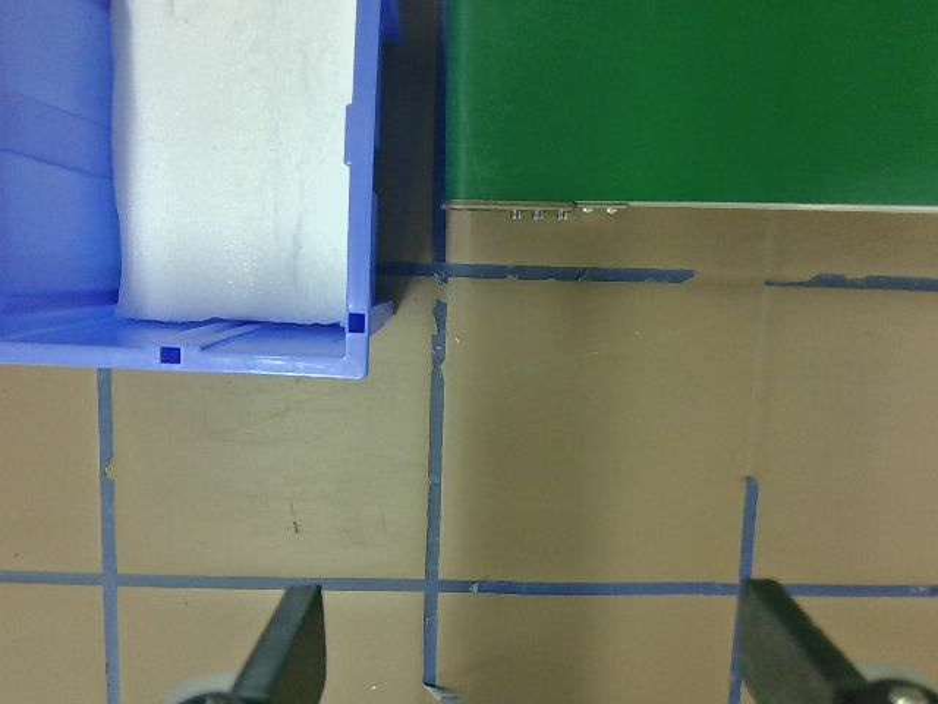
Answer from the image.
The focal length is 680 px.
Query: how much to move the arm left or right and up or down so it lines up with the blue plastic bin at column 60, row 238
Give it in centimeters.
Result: Left: 25.3 cm; up: 9.8 cm.
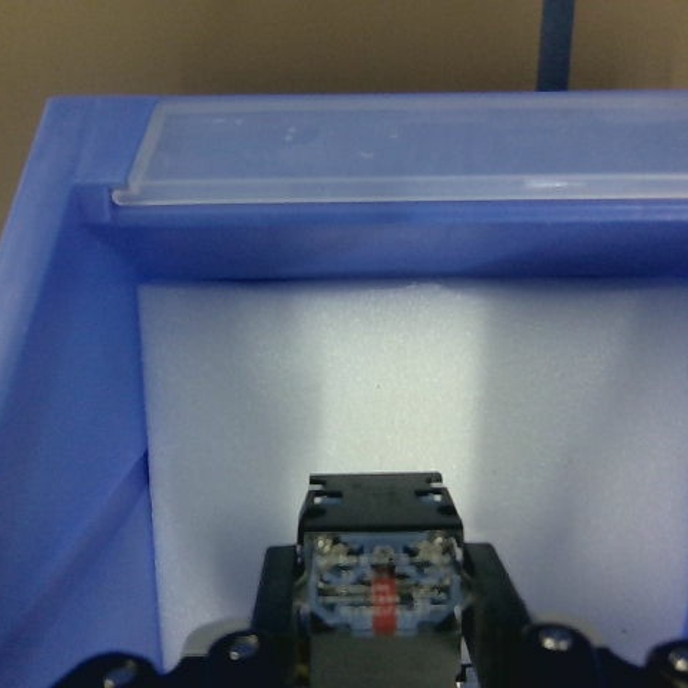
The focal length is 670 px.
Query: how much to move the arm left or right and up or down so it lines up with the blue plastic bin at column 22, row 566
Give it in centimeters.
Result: Left: 7.2 cm; up: 1.7 cm.
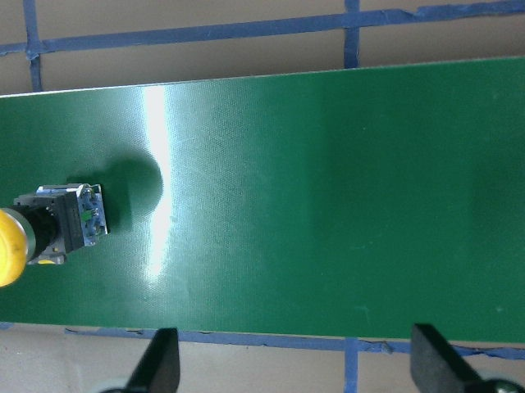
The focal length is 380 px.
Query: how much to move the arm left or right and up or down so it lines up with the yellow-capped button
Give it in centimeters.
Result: Left: 13.3 cm; up: 3.3 cm.
